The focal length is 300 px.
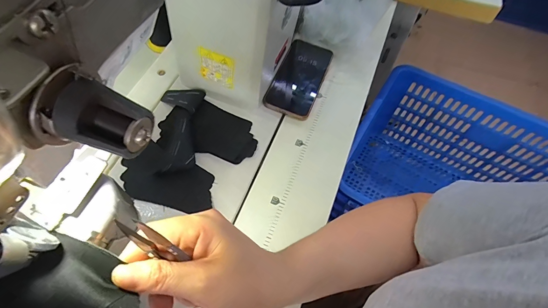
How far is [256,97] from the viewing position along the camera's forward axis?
1.429 feet

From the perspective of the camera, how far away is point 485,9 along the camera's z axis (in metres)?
0.629

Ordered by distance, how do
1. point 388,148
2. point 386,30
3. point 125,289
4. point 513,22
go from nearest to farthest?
point 125,289, point 386,30, point 388,148, point 513,22

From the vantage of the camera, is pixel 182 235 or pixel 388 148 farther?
pixel 388 148

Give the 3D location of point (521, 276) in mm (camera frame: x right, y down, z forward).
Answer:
(155, 77, 190)

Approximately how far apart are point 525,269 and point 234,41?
1.104ft

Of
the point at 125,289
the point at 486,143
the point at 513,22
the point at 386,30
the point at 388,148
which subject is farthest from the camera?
the point at 513,22

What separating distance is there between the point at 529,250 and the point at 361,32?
444 mm

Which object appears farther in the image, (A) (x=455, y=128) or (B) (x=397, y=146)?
(B) (x=397, y=146)

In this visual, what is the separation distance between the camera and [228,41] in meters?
0.363

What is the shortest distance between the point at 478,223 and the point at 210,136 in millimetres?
331

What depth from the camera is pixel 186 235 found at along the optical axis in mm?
212

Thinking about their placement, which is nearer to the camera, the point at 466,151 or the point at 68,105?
the point at 68,105

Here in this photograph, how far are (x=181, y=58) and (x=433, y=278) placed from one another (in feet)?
1.297

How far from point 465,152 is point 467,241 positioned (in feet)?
2.476

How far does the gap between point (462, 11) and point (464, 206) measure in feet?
1.790

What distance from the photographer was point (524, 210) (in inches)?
8.69

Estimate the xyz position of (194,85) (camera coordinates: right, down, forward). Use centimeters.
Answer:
(-12.1, -10.5, 46.7)

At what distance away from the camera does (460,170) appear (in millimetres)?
961

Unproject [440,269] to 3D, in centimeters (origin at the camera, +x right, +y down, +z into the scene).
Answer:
(13.3, 9.2, 24.2)

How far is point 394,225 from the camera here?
34.1 cm

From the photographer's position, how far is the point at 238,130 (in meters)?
0.458

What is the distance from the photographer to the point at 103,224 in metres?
0.211
